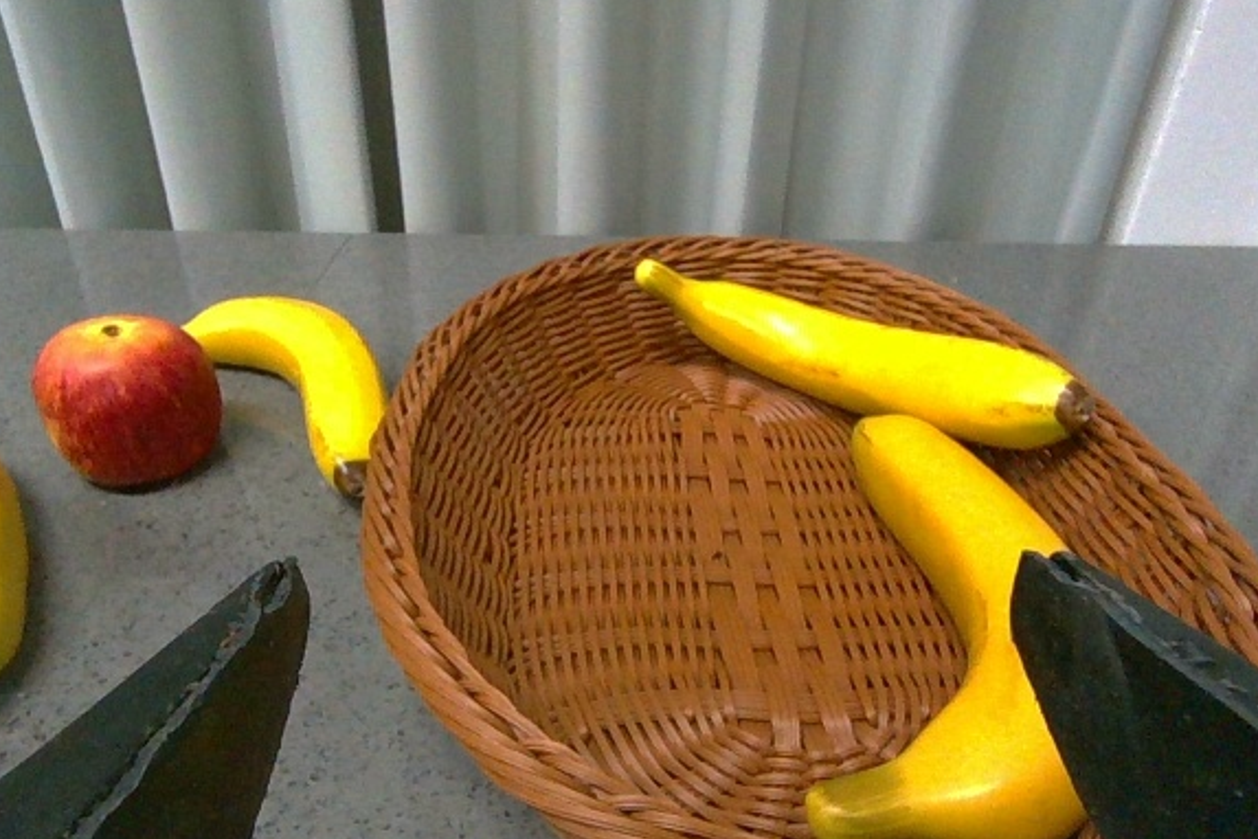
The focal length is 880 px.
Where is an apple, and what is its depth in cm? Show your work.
Pixel: (126, 387)
Edges: (107, 316), (149, 484)
Size in the image = √((149 - 107)² + (484 - 316)²) = 173 px
Physical size ≈ 7.2 cm
Depth = focal length · physical size / size in the image = 880 · 7.2 / 173 = 36.6 cm
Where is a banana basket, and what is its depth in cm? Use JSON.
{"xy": [637, 580], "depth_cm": 30.8}
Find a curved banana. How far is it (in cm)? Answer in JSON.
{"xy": [980, 787], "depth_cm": 20.0}
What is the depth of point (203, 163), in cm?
63.9
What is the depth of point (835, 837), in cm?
20.2
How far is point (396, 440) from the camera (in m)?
0.295
